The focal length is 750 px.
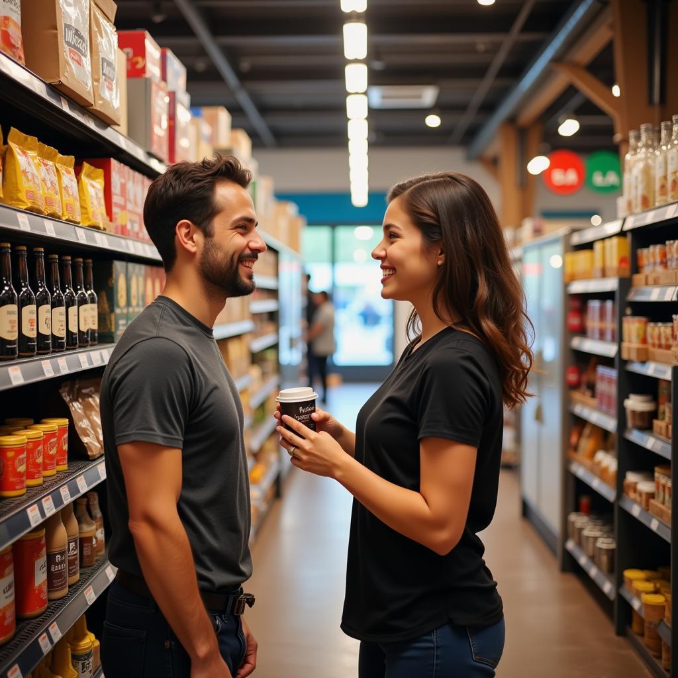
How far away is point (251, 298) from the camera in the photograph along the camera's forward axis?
624 cm

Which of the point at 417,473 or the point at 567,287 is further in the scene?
the point at 567,287

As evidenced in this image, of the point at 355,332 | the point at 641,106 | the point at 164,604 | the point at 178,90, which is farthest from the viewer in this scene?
the point at 355,332

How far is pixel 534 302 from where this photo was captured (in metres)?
6.14

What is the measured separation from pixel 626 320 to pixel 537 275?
2.06 m

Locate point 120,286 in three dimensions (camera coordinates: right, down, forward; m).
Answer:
(-0.85, -0.20, 2.90)

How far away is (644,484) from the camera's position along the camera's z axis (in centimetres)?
373

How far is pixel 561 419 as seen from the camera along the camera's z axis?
16.8 ft

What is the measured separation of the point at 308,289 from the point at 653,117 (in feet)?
28.2

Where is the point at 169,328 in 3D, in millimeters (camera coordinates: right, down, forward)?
(-392, -25, 1732)

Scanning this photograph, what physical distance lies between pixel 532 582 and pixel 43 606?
11.3ft

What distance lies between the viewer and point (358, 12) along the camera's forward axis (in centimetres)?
792

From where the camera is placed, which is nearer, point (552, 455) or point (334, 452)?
point (334, 452)

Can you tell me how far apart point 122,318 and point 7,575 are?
1.11 meters

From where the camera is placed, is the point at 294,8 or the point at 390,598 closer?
the point at 390,598

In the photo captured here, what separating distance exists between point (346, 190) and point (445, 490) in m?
14.7

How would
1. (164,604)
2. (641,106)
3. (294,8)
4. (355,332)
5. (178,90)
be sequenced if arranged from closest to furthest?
(164,604), (178,90), (641,106), (294,8), (355,332)

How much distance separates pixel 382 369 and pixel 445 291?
14836mm

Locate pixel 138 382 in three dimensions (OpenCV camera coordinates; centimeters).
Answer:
(-43, 9, 159)

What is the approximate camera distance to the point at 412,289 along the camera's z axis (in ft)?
6.10

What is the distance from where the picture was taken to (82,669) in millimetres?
2574

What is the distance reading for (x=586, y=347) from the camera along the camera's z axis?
15.4 feet

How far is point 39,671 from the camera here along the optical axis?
8.02ft
